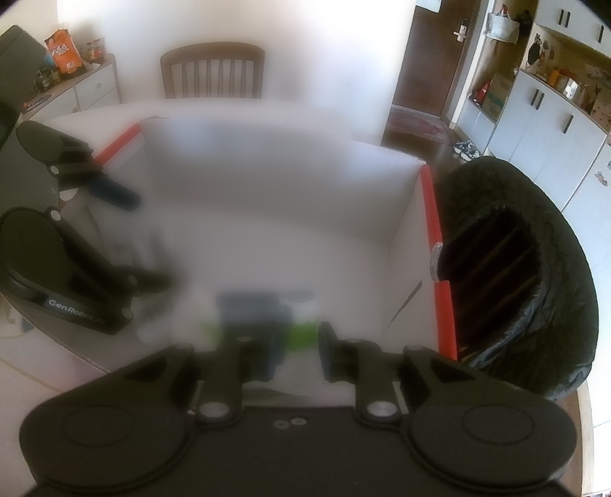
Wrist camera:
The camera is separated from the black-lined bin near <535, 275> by 307 mm.
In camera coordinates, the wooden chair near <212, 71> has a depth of 974 mm.
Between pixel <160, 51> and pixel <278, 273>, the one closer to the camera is pixel <278, 273>.
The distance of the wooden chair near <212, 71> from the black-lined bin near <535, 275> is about 1279 mm.
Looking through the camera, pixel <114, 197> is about 192 mm away.
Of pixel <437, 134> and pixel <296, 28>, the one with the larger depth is pixel <437, 134>.
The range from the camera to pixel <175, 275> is 228 mm.
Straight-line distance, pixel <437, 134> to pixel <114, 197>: 2750 mm.
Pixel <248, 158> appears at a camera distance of 249 mm.
